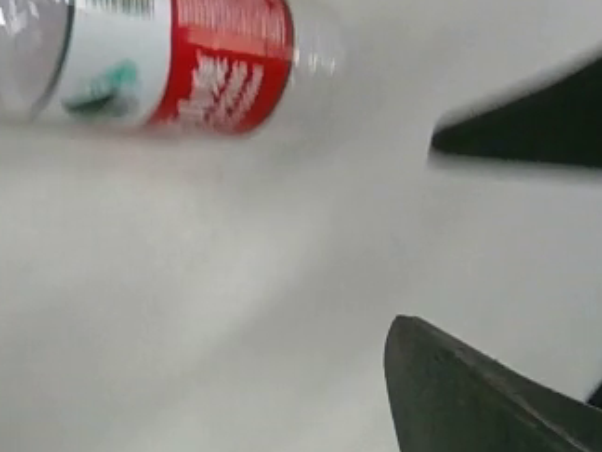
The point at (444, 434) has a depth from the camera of 12 centimetres.
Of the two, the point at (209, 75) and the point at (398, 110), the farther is the point at (398, 110).
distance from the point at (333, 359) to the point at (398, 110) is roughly 13 centimetres
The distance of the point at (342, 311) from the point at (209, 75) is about 16 centimetres.
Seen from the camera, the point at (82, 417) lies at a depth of 31 centimetres.
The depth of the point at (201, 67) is 28 centimetres.
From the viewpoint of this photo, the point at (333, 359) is 40 centimetres away.
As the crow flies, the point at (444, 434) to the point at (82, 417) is 22 centimetres.
